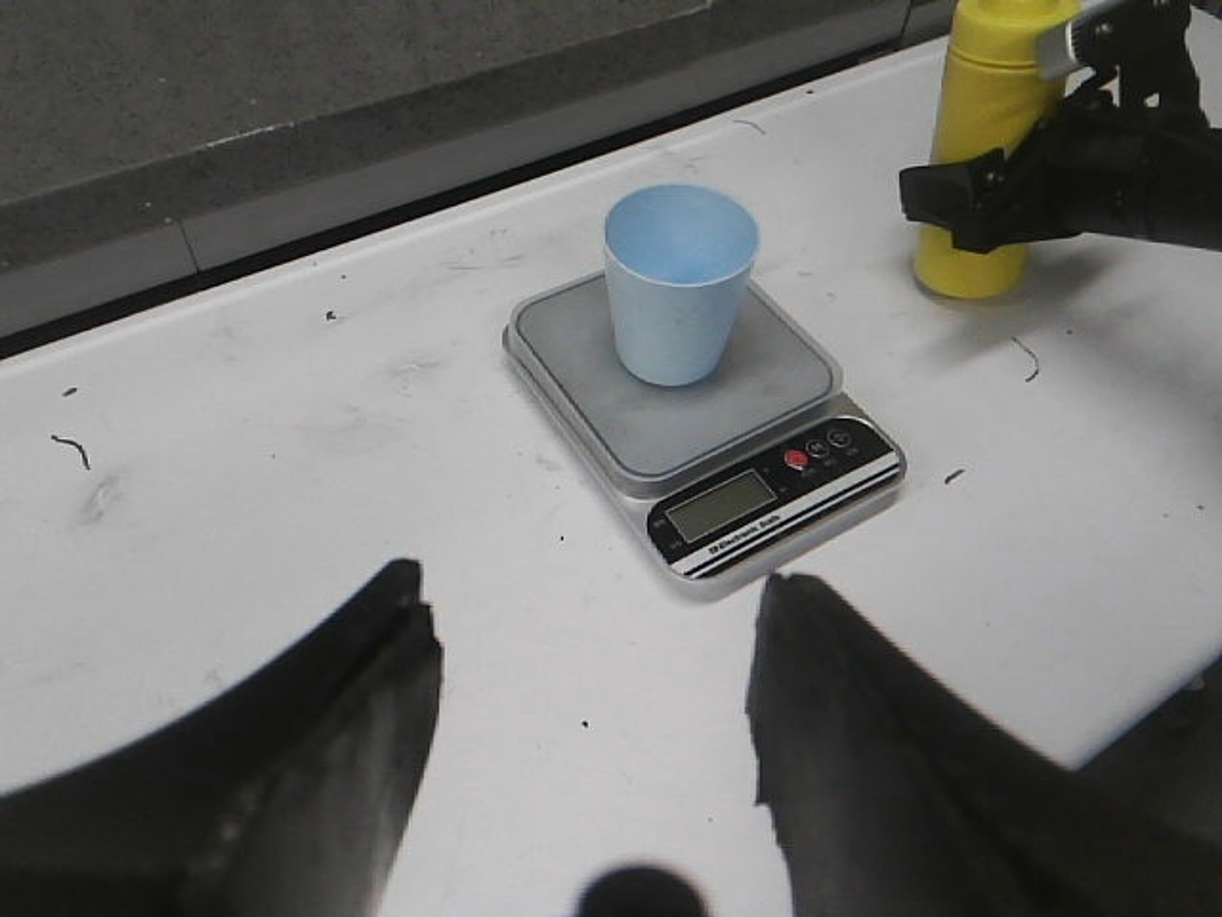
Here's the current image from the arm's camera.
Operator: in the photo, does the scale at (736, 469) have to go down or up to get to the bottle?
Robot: up
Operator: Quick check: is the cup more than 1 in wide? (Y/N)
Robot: Y
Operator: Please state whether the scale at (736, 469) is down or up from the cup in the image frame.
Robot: down
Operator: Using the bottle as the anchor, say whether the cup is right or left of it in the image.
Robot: left
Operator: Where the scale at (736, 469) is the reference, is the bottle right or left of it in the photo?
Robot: right
